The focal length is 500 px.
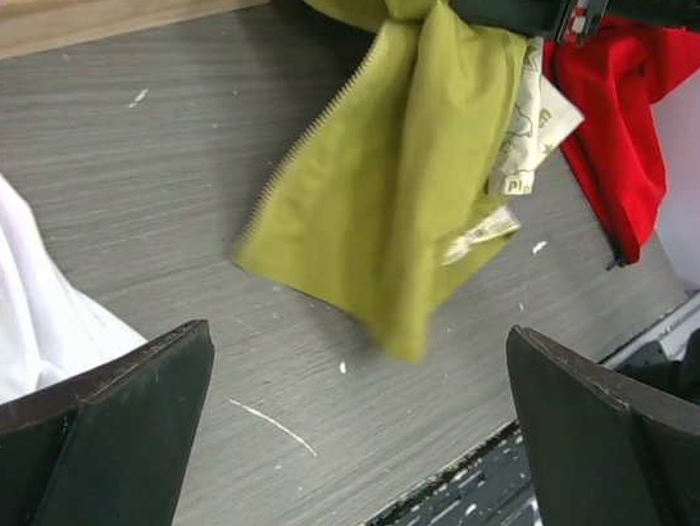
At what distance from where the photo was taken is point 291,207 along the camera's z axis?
38.6 centimetres

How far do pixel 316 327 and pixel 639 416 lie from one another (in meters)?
0.344

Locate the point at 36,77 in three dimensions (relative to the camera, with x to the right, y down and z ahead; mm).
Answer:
(-225, -133, 368)

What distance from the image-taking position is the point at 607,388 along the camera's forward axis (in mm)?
91

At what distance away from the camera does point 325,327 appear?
0.417 metres

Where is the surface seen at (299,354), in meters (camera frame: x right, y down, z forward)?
(-0.040, 0.073, 0.398)

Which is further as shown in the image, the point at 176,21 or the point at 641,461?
the point at 176,21

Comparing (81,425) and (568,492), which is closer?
(81,425)

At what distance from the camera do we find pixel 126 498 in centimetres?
9.5

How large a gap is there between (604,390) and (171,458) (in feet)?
0.311

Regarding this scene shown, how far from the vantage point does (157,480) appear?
10.9cm

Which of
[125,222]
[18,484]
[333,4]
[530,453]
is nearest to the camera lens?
[18,484]

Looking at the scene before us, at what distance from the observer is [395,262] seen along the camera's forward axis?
0.373 m

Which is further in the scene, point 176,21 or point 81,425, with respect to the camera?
point 176,21

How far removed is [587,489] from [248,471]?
30.2 cm

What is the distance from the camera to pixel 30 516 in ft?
0.225

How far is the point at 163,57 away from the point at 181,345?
374mm

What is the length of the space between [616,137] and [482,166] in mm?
393

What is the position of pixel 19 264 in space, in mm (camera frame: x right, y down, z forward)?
(-199, 1, 306)

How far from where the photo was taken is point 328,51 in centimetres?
51.9

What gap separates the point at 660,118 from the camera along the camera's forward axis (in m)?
0.759

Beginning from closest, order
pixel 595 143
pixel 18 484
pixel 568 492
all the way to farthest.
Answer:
pixel 18 484 < pixel 568 492 < pixel 595 143

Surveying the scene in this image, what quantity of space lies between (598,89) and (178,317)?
590 mm
